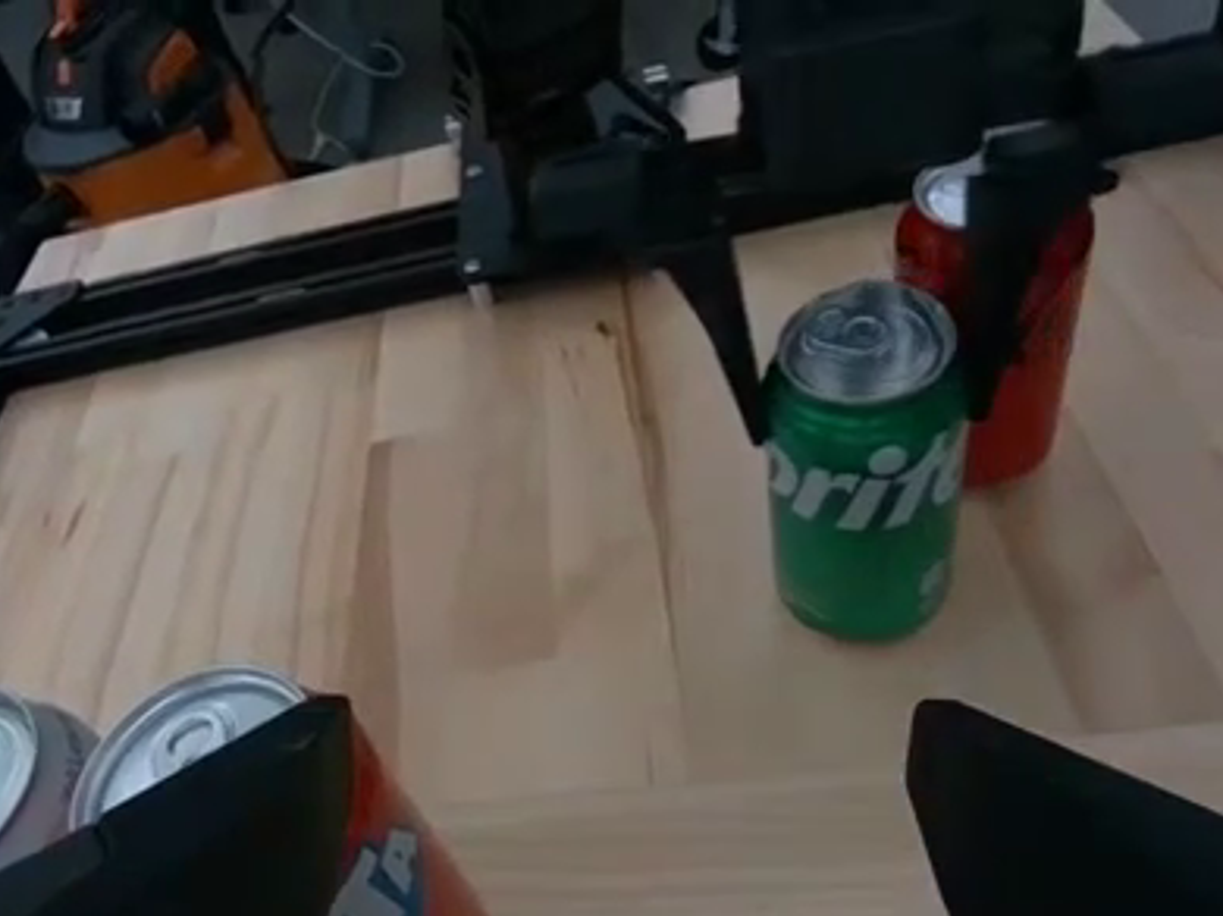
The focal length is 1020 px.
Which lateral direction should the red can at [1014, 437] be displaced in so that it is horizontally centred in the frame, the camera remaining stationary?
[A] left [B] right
[A] left
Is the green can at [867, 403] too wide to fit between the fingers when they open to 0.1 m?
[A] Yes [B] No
[B] No
